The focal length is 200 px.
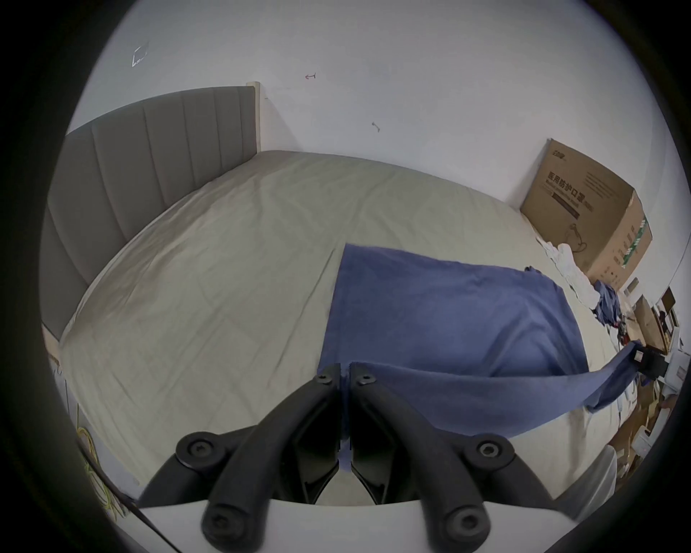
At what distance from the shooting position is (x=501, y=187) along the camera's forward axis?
0.83 metres

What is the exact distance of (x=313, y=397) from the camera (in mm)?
75

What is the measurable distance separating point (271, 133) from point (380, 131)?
0.55 meters

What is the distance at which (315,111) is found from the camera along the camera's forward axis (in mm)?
748

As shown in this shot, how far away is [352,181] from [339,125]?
437 millimetres

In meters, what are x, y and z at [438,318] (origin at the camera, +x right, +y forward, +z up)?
(0.144, 0.291, -0.063)

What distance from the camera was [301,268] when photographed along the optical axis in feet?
1.07

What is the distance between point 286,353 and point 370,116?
0.99 metres

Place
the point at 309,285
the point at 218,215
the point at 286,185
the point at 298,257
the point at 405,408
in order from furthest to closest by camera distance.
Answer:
the point at 286,185
the point at 218,215
the point at 298,257
the point at 309,285
the point at 405,408

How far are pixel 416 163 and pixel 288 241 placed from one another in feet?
2.73

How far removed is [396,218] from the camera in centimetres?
48.1

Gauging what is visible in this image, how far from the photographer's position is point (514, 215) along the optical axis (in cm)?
75.0

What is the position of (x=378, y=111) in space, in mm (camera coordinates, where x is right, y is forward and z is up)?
(149, 717, 752)

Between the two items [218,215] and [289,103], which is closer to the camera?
[218,215]

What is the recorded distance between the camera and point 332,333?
0.26 metres

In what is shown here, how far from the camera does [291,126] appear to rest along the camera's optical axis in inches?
31.85

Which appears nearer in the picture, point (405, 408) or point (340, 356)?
point (405, 408)

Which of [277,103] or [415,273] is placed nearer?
[415,273]

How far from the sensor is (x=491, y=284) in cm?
35.6

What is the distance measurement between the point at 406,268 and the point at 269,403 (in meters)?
0.30

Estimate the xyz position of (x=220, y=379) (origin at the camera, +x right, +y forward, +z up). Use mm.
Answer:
(-147, 191, -120)

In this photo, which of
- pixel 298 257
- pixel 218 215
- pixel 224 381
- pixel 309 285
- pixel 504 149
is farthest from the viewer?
pixel 504 149

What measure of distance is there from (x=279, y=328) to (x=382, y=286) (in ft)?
0.55
